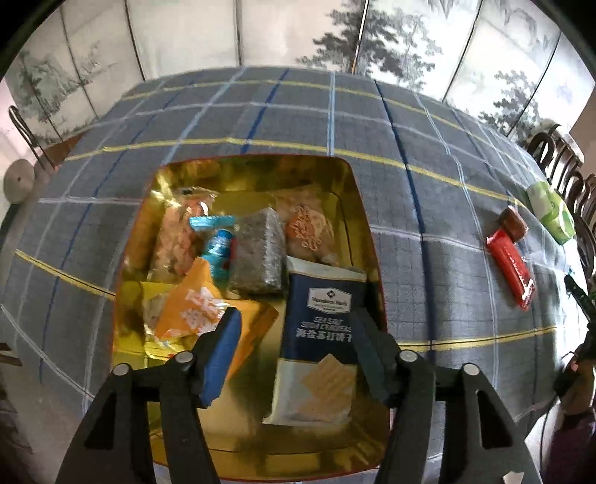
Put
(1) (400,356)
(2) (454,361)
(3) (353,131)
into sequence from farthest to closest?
(3) (353,131) > (2) (454,361) > (1) (400,356)

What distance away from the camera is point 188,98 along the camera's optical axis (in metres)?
0.333

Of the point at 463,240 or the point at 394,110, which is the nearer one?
the point at 463,240

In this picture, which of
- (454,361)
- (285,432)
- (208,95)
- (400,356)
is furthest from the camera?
(208,95)

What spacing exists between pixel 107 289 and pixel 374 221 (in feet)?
0.926

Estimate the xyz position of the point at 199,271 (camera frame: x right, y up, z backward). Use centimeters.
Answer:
(-6.7, -1.3, -14.9)

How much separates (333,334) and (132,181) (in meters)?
0.294

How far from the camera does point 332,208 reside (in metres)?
0.220

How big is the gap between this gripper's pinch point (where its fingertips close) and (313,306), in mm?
24

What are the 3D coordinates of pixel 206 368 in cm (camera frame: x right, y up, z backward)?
(-3.2, -4.1, -6.9)

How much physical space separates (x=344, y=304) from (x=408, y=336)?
75mm

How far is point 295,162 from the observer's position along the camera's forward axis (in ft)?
0.626

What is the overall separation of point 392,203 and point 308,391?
8.01 inches

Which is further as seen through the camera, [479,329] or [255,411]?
[479,329]

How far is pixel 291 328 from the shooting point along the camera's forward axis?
146 mm

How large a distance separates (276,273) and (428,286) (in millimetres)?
146

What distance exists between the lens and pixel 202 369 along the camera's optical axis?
0.225ft

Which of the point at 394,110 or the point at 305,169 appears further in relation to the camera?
the point at 394,110

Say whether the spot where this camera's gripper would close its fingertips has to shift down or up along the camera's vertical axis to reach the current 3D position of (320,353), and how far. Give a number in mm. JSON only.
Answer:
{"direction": "down", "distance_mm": 32}

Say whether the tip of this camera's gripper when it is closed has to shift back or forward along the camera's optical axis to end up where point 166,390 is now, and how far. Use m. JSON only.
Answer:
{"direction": "back", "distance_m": 0.075}

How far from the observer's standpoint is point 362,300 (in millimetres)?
156

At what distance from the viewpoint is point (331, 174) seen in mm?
201

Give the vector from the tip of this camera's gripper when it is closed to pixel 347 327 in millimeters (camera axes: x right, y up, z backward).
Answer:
(35, -16, -19)

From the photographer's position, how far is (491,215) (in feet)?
0.809

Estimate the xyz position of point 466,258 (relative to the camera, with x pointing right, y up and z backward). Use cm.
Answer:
(19.4, -0.6, -21.0)

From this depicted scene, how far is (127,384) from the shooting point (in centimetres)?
5.3

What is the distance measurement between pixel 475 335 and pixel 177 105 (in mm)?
558
